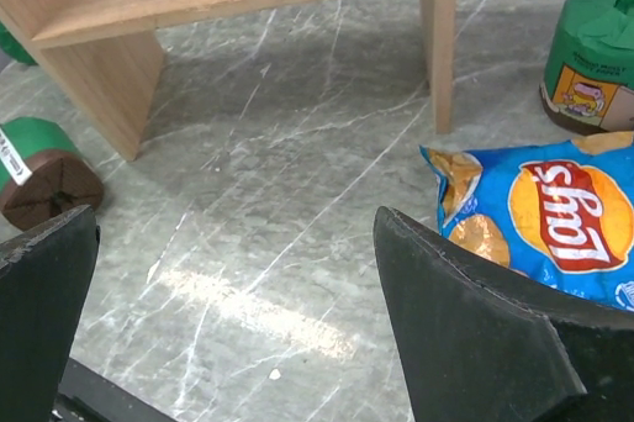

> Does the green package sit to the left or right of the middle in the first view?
Right.
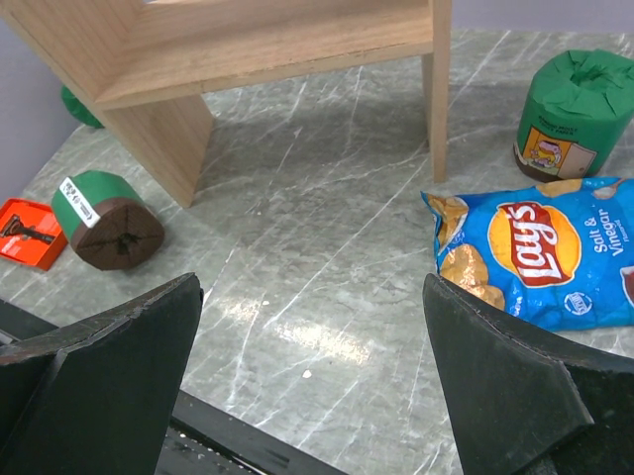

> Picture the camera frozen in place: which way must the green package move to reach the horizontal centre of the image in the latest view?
Left.
